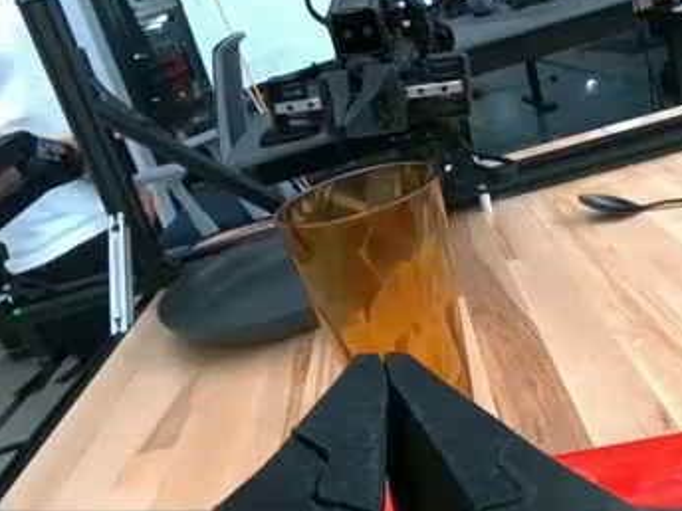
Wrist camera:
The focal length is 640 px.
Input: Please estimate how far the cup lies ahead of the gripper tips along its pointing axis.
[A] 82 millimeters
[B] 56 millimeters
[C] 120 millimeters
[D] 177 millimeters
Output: [D] 177 millimeters
